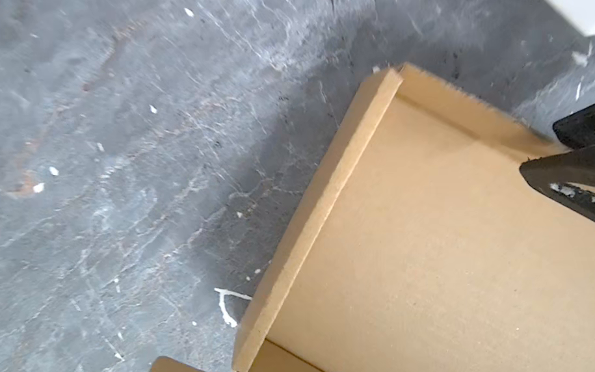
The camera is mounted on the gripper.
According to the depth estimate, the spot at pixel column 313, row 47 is twenty-six centimetres from the camera.
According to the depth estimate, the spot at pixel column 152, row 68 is twenty-five centimetres from the camera.
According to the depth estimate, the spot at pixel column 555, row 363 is twenty-nine centimetres from the camera.
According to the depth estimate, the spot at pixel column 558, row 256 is twenty-eight centimetres from the camera.
